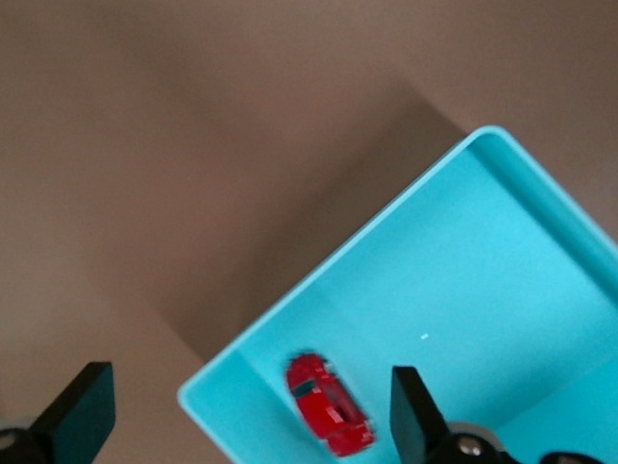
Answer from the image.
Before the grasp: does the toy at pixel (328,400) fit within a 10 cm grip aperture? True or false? True
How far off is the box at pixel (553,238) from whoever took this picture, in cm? Around 38.3 cm
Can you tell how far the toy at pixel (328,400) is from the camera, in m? Around 0.394 m
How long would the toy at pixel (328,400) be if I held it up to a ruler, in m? Around 0.093 m
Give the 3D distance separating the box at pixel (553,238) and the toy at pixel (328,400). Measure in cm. Around 22.8 cm
